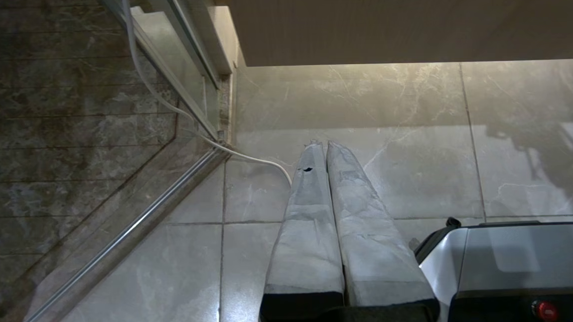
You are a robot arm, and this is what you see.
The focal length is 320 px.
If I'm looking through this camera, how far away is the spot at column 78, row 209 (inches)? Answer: 26.6 in.
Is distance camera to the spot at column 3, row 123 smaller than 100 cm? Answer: Yes.
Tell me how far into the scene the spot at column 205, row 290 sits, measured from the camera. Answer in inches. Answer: 25.1 in.
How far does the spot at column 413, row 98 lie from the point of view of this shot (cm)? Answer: 73.7 cm.
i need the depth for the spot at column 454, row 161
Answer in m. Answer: 0.697 m.
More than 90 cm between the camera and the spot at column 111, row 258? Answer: No.
